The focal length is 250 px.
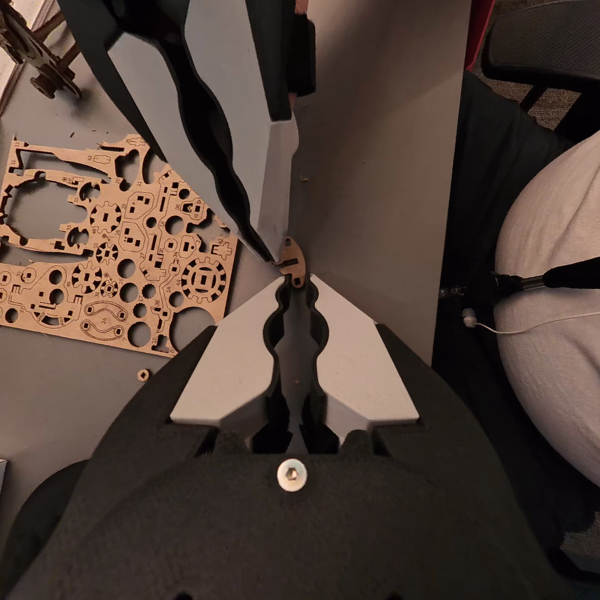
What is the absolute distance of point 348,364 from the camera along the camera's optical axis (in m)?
0.08

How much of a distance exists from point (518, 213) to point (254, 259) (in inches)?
9.53

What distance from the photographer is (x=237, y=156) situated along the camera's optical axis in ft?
0.34

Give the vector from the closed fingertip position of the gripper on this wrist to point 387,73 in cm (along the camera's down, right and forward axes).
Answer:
(-13.5, 5.9, 1.4)

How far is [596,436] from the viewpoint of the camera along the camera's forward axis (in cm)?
17.4

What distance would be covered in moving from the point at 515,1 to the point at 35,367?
5.314ft

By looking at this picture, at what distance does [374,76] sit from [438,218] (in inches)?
4.18

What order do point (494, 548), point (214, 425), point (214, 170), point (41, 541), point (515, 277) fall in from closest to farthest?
point (494, 548)
point (214, 425)
point (214, 170)
point (41, 541)
point (515, 277)

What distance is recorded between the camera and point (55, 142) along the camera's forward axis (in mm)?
189

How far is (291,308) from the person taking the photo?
15.6 centimetres

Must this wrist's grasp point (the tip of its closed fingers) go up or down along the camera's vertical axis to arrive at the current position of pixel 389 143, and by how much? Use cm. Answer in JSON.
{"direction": "up", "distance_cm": 8.6}

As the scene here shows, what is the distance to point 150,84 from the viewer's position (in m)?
0.10

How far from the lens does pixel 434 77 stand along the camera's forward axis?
0.16 m

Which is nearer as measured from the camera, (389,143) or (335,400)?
(335,400)

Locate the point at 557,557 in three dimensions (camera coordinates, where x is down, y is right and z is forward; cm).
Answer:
(25.0, 24.9, 24.4)

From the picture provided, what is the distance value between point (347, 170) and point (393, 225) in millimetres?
47

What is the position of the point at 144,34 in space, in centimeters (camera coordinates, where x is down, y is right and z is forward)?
(-10.1, -5.9, 9.6)

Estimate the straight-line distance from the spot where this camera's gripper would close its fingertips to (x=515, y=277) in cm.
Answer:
18.1

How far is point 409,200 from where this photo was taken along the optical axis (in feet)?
0.51

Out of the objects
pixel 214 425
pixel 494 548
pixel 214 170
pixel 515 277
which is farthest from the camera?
pixel 515 277

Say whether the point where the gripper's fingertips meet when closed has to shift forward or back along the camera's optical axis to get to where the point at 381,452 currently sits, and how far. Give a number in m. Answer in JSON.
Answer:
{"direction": "back", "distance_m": 0.092}

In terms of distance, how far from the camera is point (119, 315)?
0.538ft

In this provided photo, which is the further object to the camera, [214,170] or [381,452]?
[214,170]

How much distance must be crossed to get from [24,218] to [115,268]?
0.09m

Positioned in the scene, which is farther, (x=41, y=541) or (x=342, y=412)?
(x=41, y=541)

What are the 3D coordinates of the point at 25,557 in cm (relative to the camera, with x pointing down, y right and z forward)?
(13.9, -14.9, 13.6)

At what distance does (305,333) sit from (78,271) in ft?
0.53
